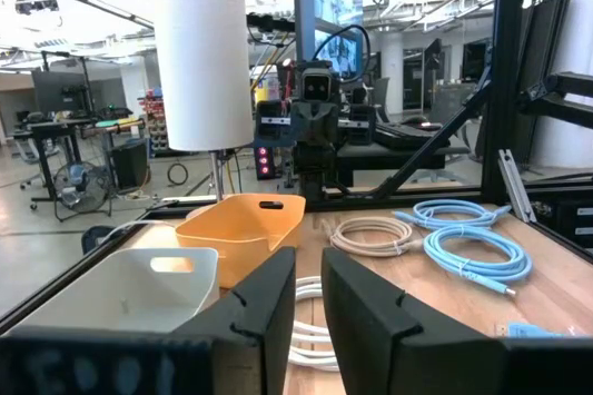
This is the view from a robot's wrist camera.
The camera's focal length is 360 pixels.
The white bin at <126, 296> right of the gripper?
[1] No
[2] Yes
1
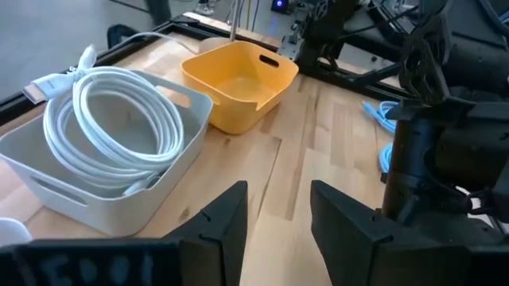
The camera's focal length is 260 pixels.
The white bin at <115, 214> right of the gripper?
[1] Yes
[2] No
2
